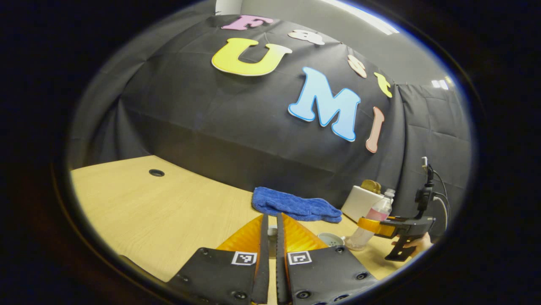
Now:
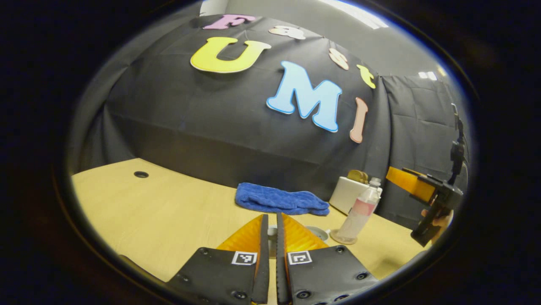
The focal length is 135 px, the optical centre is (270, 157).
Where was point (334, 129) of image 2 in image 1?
[352, 139]
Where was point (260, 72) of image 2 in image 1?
[282, 76]
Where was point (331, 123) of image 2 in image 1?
[349, 132]
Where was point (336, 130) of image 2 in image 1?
[353, 139]
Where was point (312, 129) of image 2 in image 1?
[331, 138]
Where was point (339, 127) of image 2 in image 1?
[356, 137]
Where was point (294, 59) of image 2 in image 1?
[315, 66]
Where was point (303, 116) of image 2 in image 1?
[323, 124]
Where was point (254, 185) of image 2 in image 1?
[270, 190]
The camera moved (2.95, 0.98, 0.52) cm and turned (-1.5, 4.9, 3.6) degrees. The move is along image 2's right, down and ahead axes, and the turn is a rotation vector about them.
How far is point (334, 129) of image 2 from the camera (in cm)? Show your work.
Match in image 1: (352, 139)
Lens distortion: too large to triangulate
Depth by eye ≈ 61.3 cm
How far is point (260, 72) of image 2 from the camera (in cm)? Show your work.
Match in image 1: (282, 76)
Lens distortion: too large to triangulate
Depth by eye ≈ 50.4 cm
